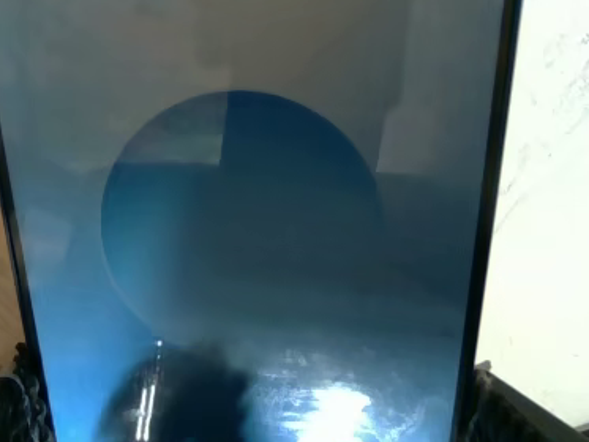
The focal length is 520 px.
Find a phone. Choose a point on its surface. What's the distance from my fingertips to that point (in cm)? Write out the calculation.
Where the fingertips would meet: pixel (251, 398), depth ≈ 9.5 cm
Phone: pixel (243, 81), depth ≈ 7.4 cm
Forward = object depth − fingertip depth = 7.4 − 9.5 = -2.1 cm
Right of the fingertips ≈ -0.1 cm
Down from the fingertips ≈ -5.3 cm
Straight-line distance = √(forward² + right² + down²) = √((-2.1)² + (-0.1)² + (-5.3)²) = 5.7 cm
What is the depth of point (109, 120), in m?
0.076
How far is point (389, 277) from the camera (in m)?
0.083
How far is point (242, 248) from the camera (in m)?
0.082
